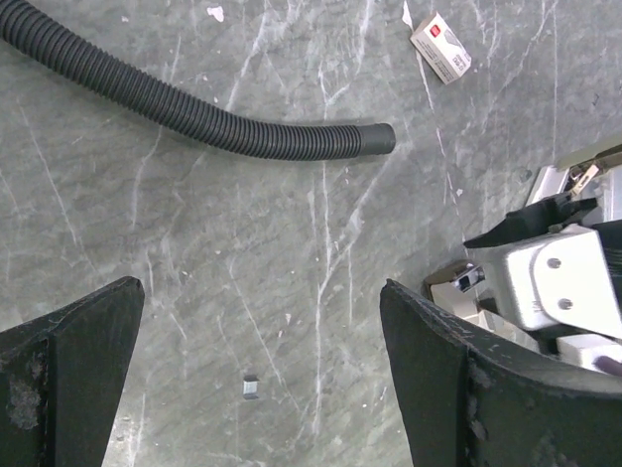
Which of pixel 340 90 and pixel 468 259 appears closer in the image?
pixel 340 90

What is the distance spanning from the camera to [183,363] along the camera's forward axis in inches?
10.87

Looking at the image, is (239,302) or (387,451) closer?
(239,302)

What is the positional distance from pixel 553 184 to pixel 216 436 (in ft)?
1.314

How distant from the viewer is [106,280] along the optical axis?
255 millimetres

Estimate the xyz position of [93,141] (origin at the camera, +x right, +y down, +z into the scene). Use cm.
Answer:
(-13.4, -5.7, 25.3)

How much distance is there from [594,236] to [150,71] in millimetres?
270

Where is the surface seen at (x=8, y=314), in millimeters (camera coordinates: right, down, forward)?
(-172, 46, 228)

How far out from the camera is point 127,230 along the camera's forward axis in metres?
0.261

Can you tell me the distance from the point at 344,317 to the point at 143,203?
17.5 cm

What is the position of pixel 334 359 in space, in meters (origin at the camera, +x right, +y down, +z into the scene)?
(0.018, 0.098, 0.335)

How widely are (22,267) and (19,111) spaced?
90mm

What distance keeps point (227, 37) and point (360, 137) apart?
11.9 centimetres

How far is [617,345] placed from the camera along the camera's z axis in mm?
208

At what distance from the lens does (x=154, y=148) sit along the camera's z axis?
27.1cm

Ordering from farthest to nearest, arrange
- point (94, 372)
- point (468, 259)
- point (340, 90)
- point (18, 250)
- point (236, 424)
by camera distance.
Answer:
point (468, 259), point (340, 90), point (236, 424), point (18, 250), point (94, 372)

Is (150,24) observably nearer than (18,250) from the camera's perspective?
No

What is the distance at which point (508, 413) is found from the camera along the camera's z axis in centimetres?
7.0

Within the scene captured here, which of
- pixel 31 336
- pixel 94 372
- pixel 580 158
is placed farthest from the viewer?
pixel 580 158

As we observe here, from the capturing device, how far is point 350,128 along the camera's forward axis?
1.055ft

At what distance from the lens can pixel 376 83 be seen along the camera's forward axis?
365mm

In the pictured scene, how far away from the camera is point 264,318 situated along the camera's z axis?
0.306 m

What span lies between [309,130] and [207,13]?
0.107 meters
